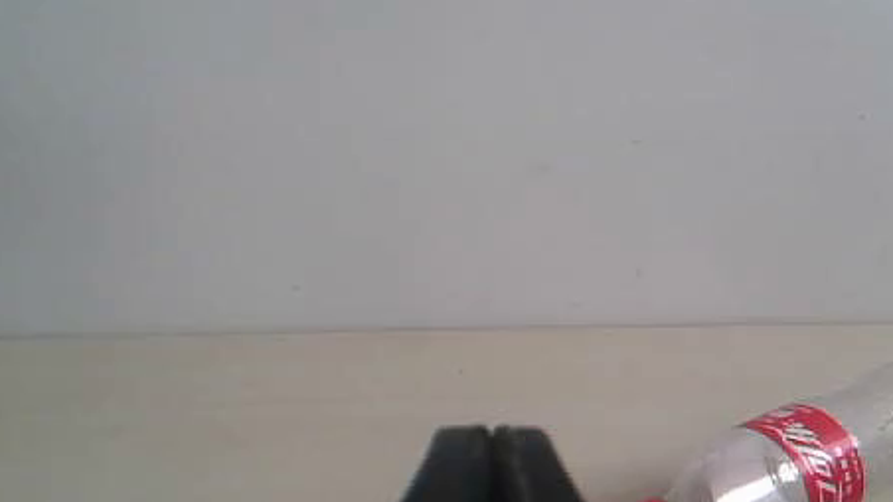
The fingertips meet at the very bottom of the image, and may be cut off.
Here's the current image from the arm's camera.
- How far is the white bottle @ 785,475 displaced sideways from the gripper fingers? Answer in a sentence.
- The side offset from the fingertips to the white bottle @ 785,475 works out to 13.6 centimetres right.
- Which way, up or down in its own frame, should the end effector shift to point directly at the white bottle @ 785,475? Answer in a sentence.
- In the tool frame, the vertical direction toward the white bottle @ 785,475 is down.
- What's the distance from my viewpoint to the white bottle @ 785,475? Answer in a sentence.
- The camera is separated from the white bottle @ 785,475 by 45.6 centimetres.
